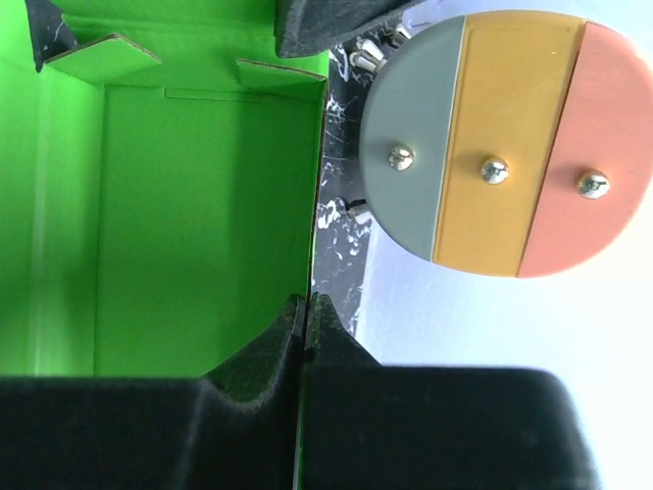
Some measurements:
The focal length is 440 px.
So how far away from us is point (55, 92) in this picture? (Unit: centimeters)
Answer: 14.8cm, roughly.
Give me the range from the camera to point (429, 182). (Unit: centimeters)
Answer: About 38.9cm from the camera.
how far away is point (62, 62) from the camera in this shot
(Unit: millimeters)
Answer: Roughly 144mm.
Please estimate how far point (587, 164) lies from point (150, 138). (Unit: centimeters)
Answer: Approximately 31.7cm.
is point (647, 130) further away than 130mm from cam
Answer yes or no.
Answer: yes
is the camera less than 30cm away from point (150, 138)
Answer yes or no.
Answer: yes
